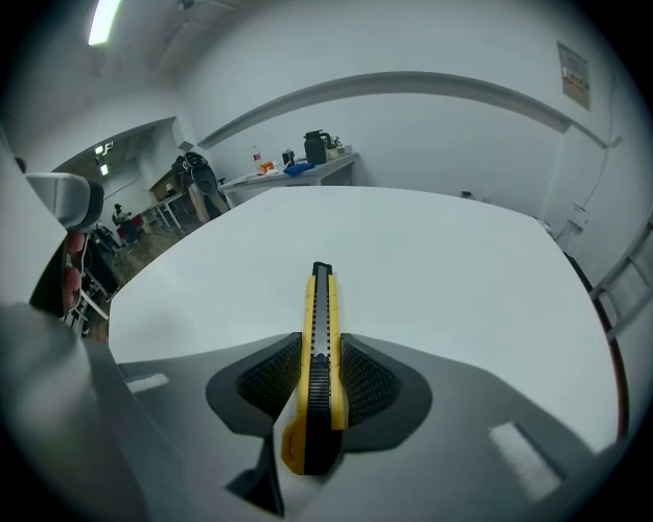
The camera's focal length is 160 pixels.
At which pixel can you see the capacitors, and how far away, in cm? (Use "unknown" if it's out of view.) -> unknown
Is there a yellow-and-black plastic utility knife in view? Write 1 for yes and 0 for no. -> 1
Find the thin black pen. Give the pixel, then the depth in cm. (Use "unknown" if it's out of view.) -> unknown
